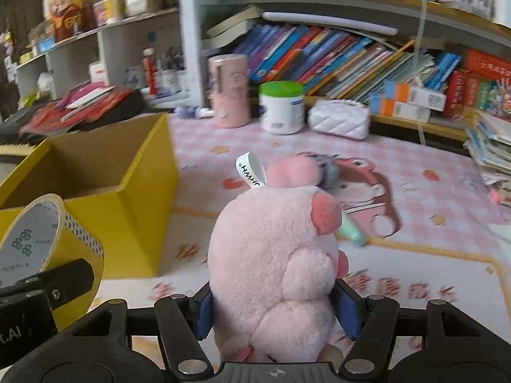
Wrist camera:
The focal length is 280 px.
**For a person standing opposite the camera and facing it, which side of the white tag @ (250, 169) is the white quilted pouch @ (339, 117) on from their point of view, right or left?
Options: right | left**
left

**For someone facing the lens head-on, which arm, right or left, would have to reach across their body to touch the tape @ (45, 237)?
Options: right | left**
left

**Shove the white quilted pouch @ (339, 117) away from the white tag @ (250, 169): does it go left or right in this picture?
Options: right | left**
right

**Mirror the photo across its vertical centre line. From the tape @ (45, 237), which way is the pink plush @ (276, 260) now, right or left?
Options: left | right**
left

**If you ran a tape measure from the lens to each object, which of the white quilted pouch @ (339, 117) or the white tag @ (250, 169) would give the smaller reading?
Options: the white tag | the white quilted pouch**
the white tag

